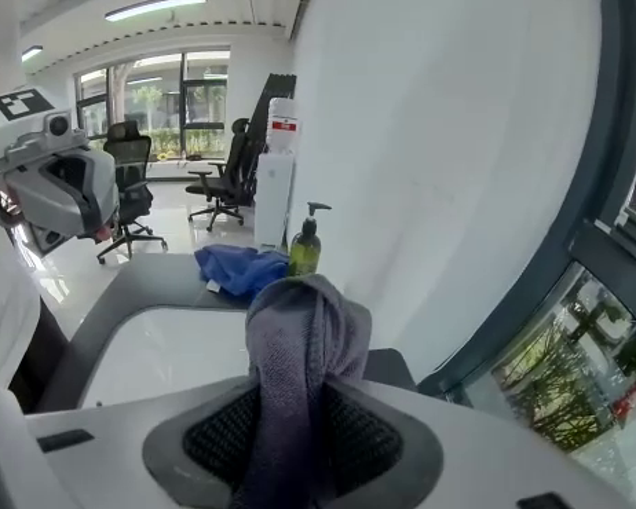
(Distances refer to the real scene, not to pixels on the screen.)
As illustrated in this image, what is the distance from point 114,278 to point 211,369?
0.335 m

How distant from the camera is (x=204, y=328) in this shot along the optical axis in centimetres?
32.1

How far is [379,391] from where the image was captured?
8.0 centimetres

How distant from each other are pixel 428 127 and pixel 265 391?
14.95 inches

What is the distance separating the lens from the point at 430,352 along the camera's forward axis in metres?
0.390

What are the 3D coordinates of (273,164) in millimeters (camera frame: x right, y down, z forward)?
(-363, -767, 1667)

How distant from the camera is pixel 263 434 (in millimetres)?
80

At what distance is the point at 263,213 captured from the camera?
1.872 meters

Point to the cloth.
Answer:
[296,373]

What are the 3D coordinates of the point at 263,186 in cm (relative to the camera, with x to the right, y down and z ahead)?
(-46.4, -60.3, 174.4)

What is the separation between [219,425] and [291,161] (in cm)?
183.2

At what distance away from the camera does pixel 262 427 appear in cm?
8.0

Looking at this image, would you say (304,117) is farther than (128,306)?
Yes

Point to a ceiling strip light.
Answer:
(154, 6)

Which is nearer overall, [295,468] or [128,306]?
[295,468]

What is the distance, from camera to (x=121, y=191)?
139.7cm

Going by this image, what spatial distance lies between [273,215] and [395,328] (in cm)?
171.9

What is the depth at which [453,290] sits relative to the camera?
0.284 metres

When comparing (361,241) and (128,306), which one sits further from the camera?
(361,241)
